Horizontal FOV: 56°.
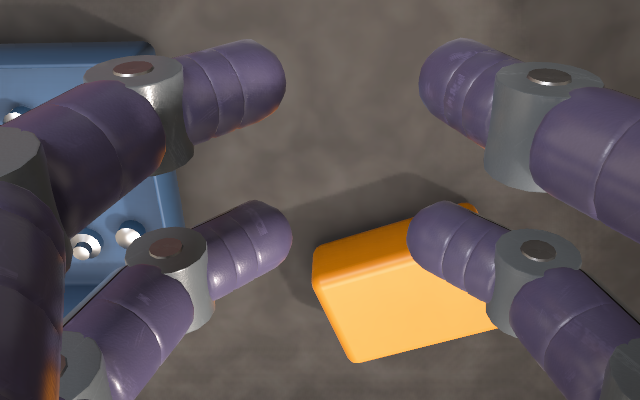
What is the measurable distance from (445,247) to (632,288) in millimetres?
453

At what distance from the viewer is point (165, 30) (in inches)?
16.49

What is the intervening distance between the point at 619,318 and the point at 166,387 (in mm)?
561

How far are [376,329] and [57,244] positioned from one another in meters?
0.423

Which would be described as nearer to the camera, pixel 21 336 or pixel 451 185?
pixel 21 336

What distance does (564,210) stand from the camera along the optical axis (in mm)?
487

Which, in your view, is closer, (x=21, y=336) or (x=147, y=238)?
(x=21, y=336)

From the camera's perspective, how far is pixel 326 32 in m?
0.417

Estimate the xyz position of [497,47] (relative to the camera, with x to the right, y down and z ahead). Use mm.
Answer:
(124, -106, 419)

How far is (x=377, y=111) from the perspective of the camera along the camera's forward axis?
17.57 inches

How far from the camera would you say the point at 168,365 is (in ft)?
1.945

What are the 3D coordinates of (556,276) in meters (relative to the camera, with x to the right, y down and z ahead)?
(0.051, 0.017, 0.131)

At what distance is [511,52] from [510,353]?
0.970 feet

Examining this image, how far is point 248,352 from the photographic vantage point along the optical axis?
1.905ft

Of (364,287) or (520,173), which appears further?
(364,287)

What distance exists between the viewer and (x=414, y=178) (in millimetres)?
475

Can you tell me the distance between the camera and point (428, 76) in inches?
5.23

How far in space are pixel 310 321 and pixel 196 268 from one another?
0.429 m

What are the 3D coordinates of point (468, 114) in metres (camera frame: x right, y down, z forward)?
(0.030, -0.017, 0.122)

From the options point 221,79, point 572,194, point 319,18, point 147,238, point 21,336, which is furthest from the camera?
point 319,18

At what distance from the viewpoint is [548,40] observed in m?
0.415

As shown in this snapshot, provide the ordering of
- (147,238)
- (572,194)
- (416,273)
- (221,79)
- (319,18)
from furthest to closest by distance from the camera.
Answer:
1. (416,273)
2. (319,18)
3. (147,238)
4. (221,79)
5. (572,194)
